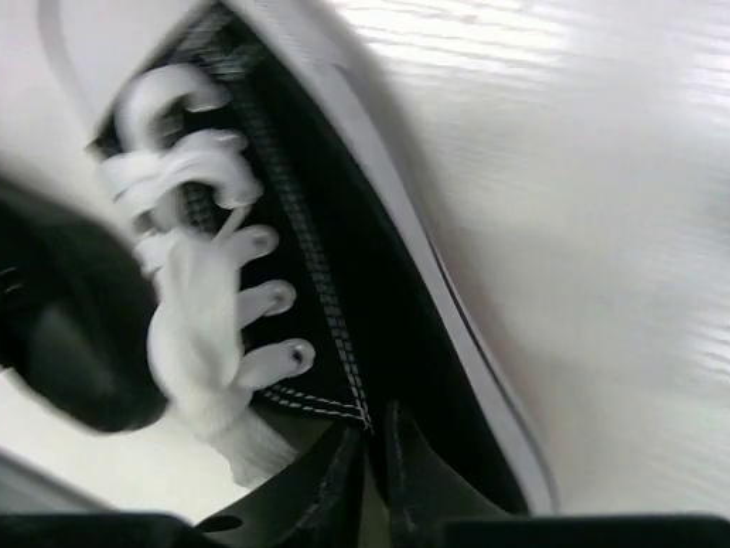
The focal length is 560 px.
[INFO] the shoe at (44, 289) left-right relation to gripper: Left
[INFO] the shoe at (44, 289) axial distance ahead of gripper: 7.9cm
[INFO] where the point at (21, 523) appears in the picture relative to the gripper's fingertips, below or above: Below
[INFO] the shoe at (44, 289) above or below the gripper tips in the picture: Above
